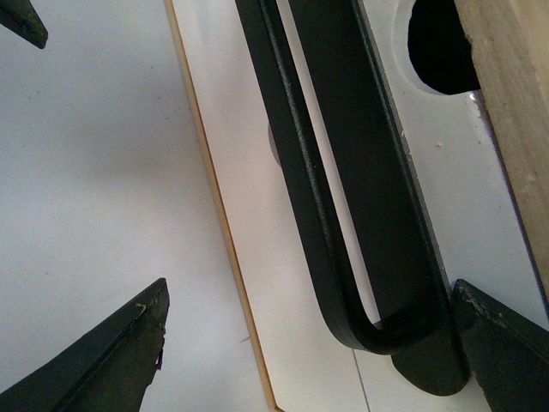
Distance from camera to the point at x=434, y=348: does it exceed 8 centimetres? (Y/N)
Y

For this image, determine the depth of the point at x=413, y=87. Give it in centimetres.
about 10.4 centimetres

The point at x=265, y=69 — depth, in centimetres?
about 10.4 centimetres

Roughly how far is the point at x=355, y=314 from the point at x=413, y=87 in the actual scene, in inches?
about 2.7 inches

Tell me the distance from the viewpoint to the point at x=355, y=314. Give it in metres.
about 0.095 metres

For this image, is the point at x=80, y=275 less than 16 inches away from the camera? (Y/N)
Y

